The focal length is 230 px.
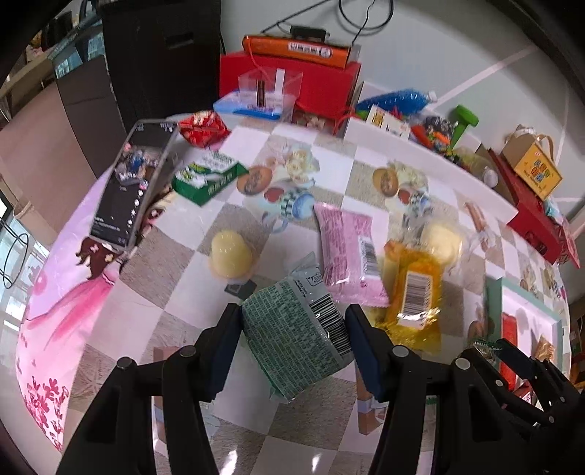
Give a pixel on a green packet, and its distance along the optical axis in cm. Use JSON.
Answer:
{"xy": [296, 333], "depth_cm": 10.3}

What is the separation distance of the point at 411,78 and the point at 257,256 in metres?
0.617

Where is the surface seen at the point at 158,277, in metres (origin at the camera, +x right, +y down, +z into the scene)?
(-0.124, 0.025, 0.183)

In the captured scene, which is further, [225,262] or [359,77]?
[359,77]

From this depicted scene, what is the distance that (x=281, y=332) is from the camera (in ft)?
0.347

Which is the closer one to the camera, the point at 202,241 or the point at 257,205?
the point at 202,241

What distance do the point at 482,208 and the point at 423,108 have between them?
1.150 ft

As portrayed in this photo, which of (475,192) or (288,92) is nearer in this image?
(475,192)

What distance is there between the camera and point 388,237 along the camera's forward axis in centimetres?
24.2

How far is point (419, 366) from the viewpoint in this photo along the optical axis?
6.3 cm

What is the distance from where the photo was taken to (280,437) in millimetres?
135

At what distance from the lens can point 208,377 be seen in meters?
0.065

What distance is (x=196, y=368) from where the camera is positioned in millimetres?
69

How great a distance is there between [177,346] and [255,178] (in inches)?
8.01

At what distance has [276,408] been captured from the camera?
14.8 cm

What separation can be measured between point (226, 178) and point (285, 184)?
0.230 feet

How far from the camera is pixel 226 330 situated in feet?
0.298

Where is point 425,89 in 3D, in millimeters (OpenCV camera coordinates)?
(366, -441, 410)
